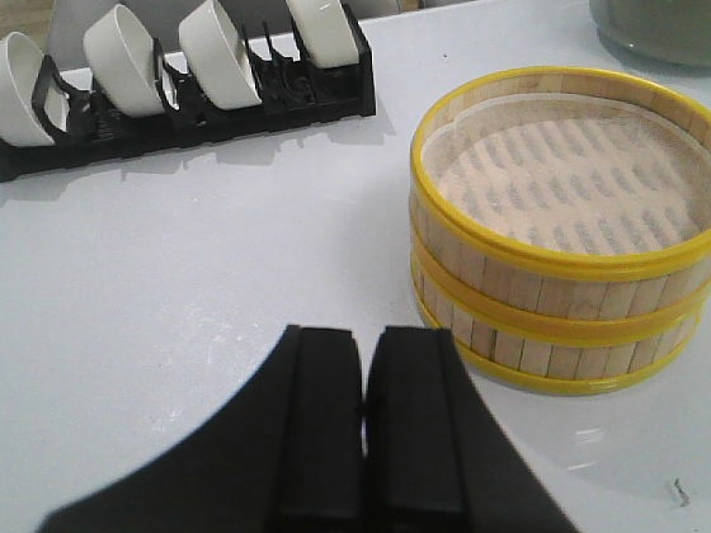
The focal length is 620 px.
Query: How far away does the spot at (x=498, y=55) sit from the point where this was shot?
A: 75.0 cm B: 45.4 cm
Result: A
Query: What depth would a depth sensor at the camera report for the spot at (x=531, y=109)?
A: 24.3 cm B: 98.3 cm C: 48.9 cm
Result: C
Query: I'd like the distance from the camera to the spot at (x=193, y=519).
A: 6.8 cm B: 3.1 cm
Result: A
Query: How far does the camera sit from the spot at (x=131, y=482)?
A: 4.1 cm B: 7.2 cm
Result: B
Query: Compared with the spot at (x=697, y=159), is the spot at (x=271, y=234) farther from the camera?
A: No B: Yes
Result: B
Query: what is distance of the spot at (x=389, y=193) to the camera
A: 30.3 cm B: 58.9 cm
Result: B
